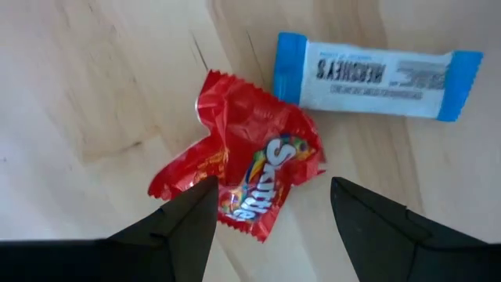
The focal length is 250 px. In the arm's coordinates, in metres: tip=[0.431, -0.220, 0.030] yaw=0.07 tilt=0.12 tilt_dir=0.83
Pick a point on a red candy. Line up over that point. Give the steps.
Red candy: at (250, 169)
Going straight down, the gripper lands at: (274, 183)
Offset right in the image ≈ -0.011 m
Offset up in the image ≈ 0.008 m
Image right, in the arm's axes = (cos(yaw), sin(yaw)) = (cos(0.07), sin(0.07)) = (0.998, 0.070)
Image up, in the arm's axes = (-sin(yaw), cos(yaw)) = (-0.070, 0.998)
Move = offset right × image right + offset up × image up = -0.011 × (0.998, 0.070) + 0.008 × (-0.070, 0.998) = (-0.012, 0.007) m
New position = tip + move = (0.431, -0.220) + (-0.012, 0.007) = (0.419, -0.213) m
Length of the move = √((-0.012)² + 0.007²) = 0.014 m
Already lined up (within 0.02 m)? 0.014 < 0.02, so yes
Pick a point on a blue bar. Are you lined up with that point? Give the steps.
Blue bar: at (376, 76)
Going straight down, the gripper lands at: (274, 183)
Offset right in the image ≈ 0.047 m
Offset up in the image ≈ 0.046 m
Image right, in the arm's axes = (cos(yaw), sin(yaw)) = (cos(0.07), sin(0.07)) = (0.998, 0.070)
Image up, in the arm's axes = (-sin(yaw), cos(yaw)) = (-0.070, 0.998)
Move = offset right × image right + offset up × image up = 0.047 × (0.998, 0.070) + 0.046 × (-0.070, 0.998) = (0.044, 0.049) m
New position = tip + move = (0.431, -0.220) + (0.044, 0.049) = (0.475, -0.171) m
Length of the move = √(0.044² + 0.049²) = 0.066 m
Lined up (within 0.02 m)? 0.066 ≥ 0.02, so no
